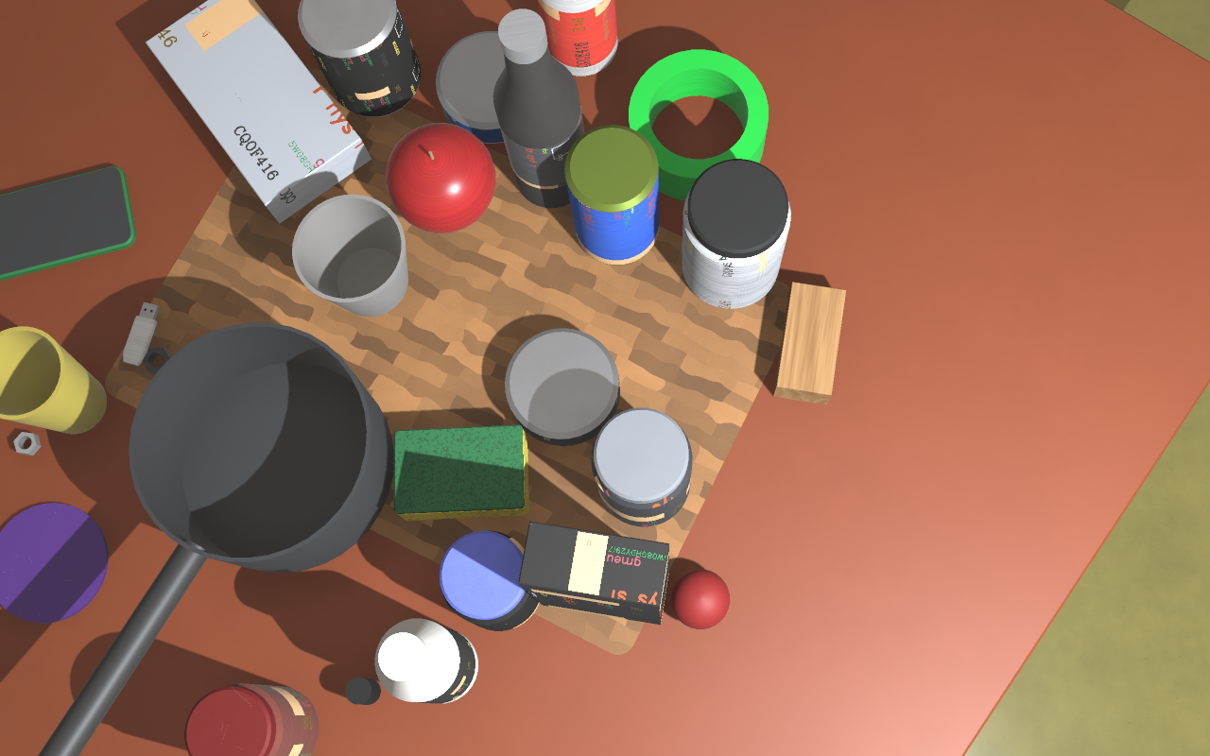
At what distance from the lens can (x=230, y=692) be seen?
0.87 meters

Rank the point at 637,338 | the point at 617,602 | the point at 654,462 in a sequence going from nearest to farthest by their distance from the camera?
the point at 617,602, the point at 654,462, the point at 637,338

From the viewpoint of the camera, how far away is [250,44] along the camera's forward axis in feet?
3.52

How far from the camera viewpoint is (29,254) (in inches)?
42.22

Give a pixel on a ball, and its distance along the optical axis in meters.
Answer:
(700,599), 0.948 meters

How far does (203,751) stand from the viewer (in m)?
0.86

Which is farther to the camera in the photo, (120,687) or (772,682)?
(772,682)

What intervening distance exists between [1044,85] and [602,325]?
40.3cm

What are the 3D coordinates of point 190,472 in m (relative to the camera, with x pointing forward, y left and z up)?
(1.027, 0.315, -0.072)

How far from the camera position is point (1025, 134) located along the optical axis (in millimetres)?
1067

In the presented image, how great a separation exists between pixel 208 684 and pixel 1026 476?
2.044ft

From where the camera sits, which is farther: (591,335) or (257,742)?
(591,335)

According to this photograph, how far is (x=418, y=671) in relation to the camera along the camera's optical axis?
2.750 ft

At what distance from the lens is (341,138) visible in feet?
3.44

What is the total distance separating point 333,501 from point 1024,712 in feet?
3.27

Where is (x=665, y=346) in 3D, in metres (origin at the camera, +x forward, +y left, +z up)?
(1.038, -0.046, 0.024)

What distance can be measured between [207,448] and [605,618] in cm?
33.0

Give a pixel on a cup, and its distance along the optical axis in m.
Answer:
(38, 381), 1.028 m

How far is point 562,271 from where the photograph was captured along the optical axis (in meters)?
1.06
